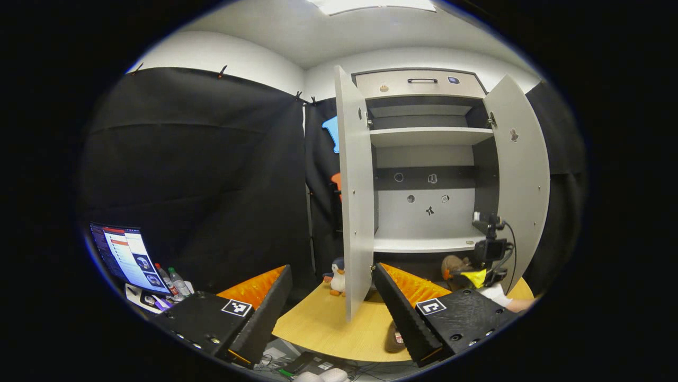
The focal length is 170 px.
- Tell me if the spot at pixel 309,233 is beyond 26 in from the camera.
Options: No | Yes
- Yes
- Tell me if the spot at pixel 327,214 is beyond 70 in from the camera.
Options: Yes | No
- No
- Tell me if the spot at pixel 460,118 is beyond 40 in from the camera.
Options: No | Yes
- No
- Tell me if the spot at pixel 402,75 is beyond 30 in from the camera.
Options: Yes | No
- No
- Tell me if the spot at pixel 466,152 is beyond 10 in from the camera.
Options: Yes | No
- Yes
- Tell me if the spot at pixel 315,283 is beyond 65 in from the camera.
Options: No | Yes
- No
